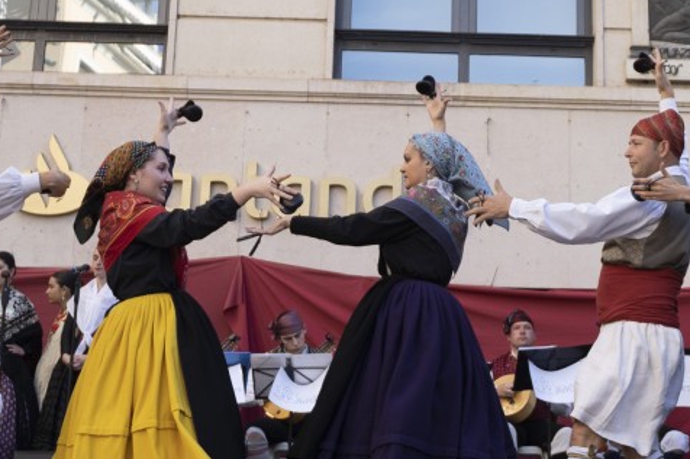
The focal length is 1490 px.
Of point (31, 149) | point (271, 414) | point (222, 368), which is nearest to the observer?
point (222, 368)

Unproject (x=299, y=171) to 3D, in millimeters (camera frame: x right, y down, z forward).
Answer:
(-372, -473, 12107)

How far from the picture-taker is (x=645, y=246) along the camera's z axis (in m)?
6.16

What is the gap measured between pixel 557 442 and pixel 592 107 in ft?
12.1

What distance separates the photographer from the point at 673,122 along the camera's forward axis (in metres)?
6.22

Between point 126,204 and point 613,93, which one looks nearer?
point 126,204

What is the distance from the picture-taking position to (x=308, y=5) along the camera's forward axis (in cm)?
1256

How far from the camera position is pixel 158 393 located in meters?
5.56

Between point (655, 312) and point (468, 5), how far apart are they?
7263mm

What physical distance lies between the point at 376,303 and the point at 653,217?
3.81ft

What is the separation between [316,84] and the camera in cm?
1224

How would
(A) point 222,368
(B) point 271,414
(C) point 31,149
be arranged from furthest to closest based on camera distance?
(C) point 31,149 → (B) point 271,414 → (A) point 222,368

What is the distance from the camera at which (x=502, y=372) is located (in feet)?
34.4

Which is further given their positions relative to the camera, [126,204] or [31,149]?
[31,149]

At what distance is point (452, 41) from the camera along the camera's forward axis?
12915mm

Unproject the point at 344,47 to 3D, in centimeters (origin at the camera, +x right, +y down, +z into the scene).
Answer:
(-1, -158, 1283)

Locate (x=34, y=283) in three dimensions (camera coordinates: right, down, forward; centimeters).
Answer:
(-240, 42, 1139)

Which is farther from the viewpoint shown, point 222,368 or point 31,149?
point 31,149

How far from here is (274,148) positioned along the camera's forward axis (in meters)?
12.2

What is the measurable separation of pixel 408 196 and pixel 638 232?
0.94m

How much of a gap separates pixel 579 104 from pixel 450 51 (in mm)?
1264

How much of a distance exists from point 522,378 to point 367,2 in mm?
4465

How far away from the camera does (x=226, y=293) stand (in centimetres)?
1119
